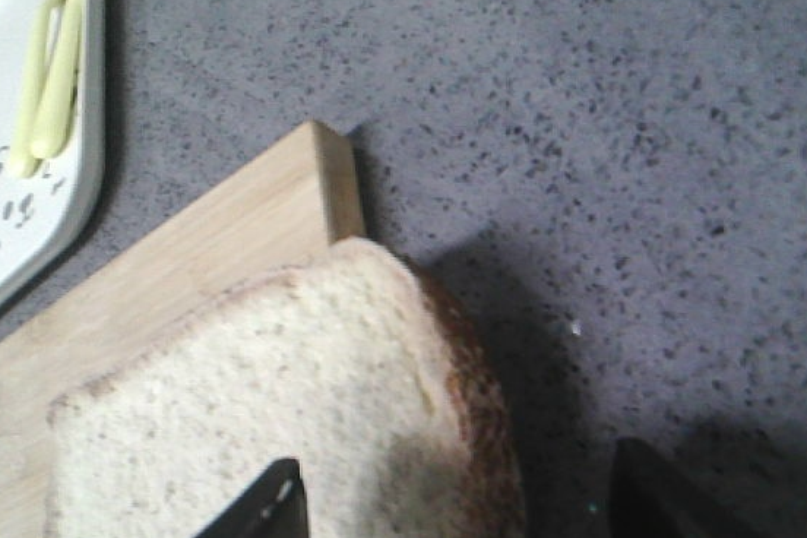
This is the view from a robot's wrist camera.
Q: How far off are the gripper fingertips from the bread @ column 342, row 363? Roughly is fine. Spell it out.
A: Five centimetres.
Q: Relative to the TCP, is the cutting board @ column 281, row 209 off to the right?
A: No.
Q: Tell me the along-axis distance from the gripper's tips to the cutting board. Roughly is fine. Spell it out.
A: Ten centimetres.
